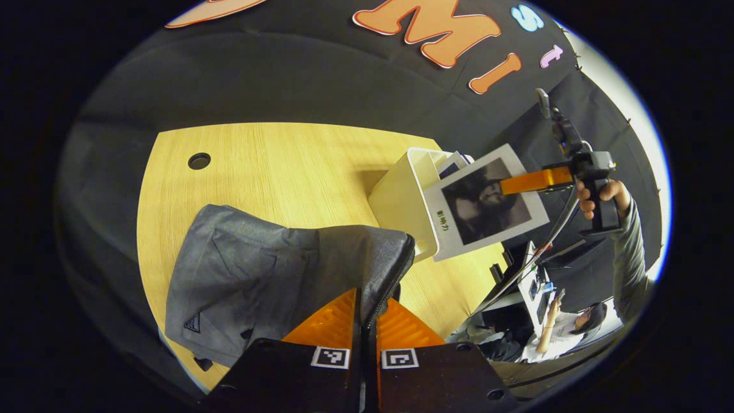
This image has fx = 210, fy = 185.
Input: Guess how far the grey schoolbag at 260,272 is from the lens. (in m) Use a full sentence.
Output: From the viewpoint of this photo, the grey schoolbag at 260,272 is 0.299 m away.
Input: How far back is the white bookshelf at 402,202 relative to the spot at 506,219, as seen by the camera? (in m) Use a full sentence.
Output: Relative to the camera, the white bookshelf at 402,202 is deeper than the spot at 506,219 by 0.120 m.
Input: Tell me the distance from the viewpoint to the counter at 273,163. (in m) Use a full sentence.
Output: The range from the camera to the counter at 273,163 is 0.464 m.
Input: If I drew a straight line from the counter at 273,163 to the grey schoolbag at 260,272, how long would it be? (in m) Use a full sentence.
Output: The distance separating the counter at 273,163 and the grey schoolbag at 260,272 is roughly 0.303 m.
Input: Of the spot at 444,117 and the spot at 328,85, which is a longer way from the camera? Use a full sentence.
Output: Between the spot at 444,117 and the spot at 328,85, the one lying at greater depth is the spot at 444,117.
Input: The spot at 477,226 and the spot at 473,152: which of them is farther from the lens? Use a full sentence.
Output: Seen from the camera, of the spot at 477,226 and the spot at 473,152 the further one is the spot at 473,152.
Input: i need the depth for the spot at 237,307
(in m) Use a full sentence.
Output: From where the picture was taken, the spot at 237,307 is about 0.243 m away.
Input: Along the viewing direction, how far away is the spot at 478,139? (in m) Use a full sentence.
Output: The spot at 478,139 is at a depth of 1.106 m.
